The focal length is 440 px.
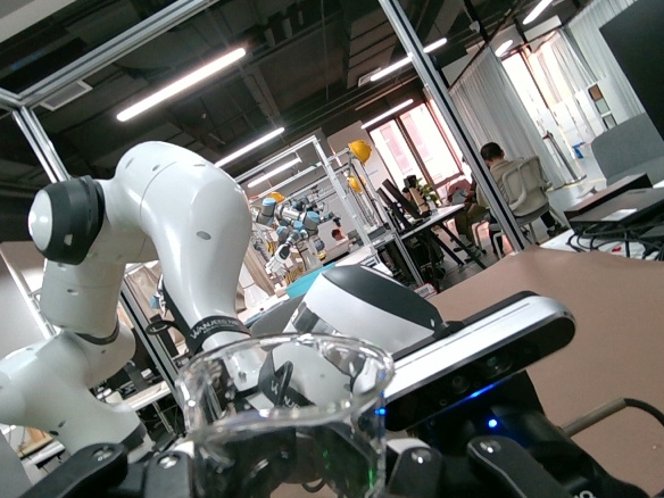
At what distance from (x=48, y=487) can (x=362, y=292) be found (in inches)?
7.97

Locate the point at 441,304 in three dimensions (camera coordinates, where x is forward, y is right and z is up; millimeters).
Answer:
(1247, 312, -157)

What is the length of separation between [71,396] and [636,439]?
0.745 m

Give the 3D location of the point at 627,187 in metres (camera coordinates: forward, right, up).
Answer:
(1.229, 0.836, 0.176)

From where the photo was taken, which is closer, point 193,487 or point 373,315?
point 193,487

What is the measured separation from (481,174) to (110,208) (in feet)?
3.596

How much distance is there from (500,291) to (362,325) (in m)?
0.910

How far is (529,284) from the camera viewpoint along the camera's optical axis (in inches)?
40.15

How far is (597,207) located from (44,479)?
137.1 cm

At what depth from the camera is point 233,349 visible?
146mm

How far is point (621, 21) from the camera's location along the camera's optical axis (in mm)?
901

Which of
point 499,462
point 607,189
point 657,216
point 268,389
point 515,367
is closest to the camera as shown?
point 499,462

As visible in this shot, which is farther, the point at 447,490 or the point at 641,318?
the point at 641,318

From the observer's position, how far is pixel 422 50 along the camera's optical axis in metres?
1.326

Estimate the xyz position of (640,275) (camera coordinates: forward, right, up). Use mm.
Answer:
(774, 553, -48)

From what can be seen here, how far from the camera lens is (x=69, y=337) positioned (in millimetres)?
693

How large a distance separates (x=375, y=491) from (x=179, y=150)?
47.2 cm

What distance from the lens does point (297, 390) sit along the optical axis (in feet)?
0.474

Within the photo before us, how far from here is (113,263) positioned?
1.918 ft

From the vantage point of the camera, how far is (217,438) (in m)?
0.109

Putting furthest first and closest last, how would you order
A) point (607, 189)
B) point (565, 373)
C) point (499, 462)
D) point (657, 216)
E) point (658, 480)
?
point (607, 189) → point (657, 216) → point (565, 373) → point (658, 480) → point (499, 462)

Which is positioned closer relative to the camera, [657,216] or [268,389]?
[268,389]

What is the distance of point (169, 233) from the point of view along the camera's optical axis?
44.9 cm
